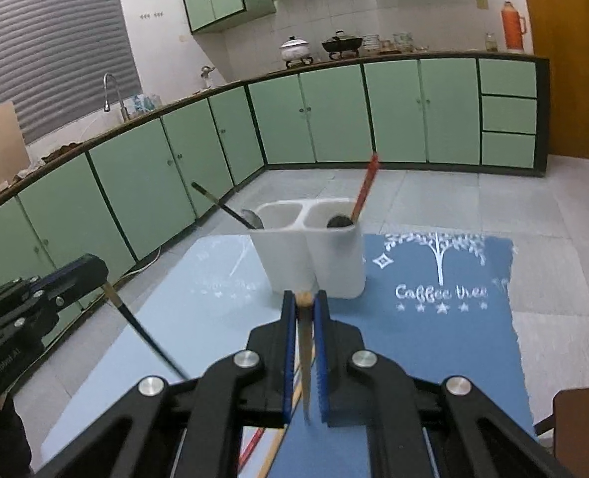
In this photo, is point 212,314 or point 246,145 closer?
point 212,314

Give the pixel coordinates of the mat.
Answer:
(452, 349)

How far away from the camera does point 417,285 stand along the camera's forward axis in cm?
40.4

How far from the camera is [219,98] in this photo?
192.8cm

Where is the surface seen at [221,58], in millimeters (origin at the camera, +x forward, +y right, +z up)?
(2512, -720, 1734)

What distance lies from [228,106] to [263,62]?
848 mm

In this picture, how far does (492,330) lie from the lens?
0.304 meters

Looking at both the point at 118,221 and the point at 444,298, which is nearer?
the point at 444,298

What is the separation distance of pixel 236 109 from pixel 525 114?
6.492 ft

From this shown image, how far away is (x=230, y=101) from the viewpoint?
6.657ft

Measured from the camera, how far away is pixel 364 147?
6.560ft

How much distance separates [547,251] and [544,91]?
38.89 inches

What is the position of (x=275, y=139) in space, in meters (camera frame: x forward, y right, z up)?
(2.309, -0.150, 0.782)

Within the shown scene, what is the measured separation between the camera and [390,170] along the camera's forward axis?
6.493 ft

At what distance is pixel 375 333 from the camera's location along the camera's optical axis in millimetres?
357

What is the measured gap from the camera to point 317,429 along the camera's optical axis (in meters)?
0.269

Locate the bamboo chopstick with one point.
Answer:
(304, 358)

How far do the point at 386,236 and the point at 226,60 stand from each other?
110.98 inches

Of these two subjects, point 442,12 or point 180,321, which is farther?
point 442,12
